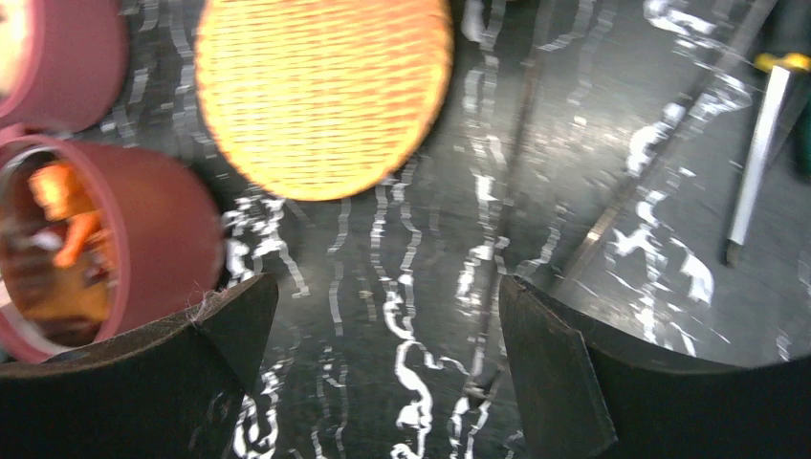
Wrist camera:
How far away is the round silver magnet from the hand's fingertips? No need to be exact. not in the image
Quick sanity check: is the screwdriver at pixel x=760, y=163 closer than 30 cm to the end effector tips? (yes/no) yes
